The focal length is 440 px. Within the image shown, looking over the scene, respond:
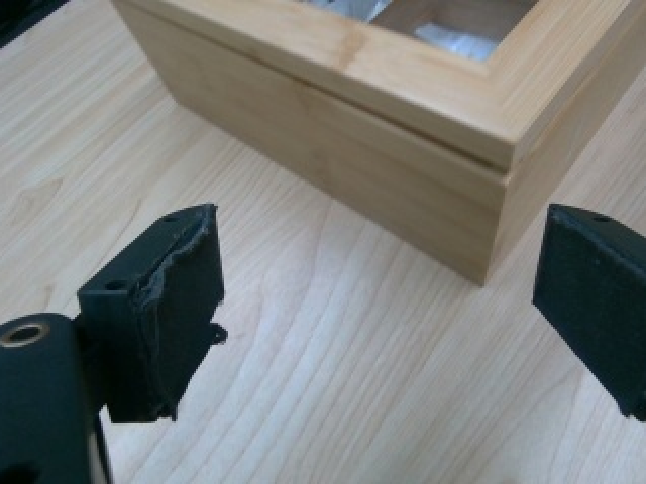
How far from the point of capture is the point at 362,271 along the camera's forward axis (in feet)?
0.66

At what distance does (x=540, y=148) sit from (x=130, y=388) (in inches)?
5.06

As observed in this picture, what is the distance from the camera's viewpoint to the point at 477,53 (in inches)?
7.07

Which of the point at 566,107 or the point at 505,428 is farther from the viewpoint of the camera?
the point at 505,428

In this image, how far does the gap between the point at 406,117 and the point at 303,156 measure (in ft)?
0.27

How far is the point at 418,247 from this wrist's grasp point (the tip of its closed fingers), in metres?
0.09

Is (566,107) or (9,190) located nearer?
(566,107)

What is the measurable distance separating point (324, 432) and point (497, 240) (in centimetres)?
9.9

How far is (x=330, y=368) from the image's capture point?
18.3 centimetres

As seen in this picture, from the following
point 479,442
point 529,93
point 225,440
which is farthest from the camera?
point 225,440

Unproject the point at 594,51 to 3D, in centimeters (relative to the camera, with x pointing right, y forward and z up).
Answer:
(8.3, 12.8, 5.9)

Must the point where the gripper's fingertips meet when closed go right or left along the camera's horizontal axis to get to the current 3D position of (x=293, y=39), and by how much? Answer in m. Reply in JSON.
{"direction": "left", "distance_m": 0.027}

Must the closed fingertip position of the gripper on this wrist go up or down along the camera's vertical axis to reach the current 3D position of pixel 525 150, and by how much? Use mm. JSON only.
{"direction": "up", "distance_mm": 33}

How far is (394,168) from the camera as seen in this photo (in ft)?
0.53

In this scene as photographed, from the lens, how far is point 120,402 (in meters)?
0.07

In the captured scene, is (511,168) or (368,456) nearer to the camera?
(511,168)

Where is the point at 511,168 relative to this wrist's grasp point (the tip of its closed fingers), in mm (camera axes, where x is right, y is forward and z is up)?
(37, 10, 28)

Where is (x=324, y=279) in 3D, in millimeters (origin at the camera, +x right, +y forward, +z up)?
(1, 204, -17)

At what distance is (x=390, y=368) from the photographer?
17.8 cm

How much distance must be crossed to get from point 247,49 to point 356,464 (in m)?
0.16

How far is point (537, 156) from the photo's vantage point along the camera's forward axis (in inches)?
5.41

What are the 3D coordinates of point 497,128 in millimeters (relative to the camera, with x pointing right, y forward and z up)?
(48, 117, 31)

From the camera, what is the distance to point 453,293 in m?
0.19

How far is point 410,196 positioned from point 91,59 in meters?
0.30

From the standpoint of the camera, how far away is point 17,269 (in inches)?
9.79

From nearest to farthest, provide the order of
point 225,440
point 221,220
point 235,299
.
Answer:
1. point 225,440
2. point 235,299
3. point 221,220

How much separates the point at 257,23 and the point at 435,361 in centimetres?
14.9
